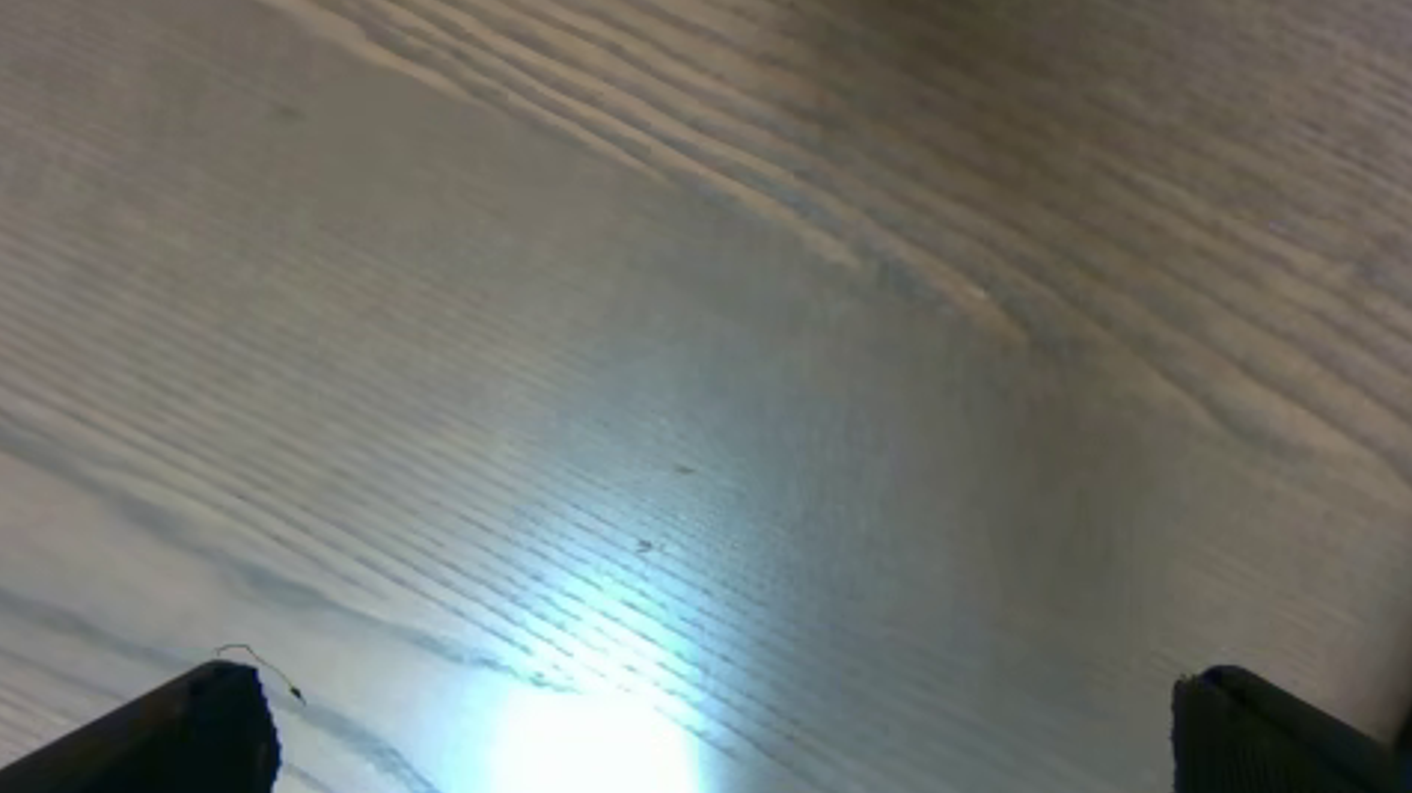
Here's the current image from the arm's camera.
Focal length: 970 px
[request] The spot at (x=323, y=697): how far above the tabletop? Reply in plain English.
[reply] It's 0.0 centimetres up.
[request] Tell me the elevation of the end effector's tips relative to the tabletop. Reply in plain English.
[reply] The drop is 25.3 centimetres.
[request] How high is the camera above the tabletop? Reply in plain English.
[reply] It's 34.7 centimetres up.
